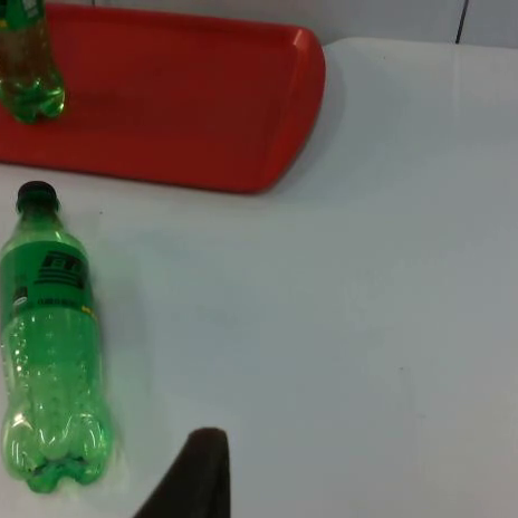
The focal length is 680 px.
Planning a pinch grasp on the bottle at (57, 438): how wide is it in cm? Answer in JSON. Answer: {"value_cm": 5.9}
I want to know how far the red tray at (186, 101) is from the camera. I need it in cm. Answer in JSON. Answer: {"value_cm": 65.6}
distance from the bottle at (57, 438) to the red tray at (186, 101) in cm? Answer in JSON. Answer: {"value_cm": 38.2}
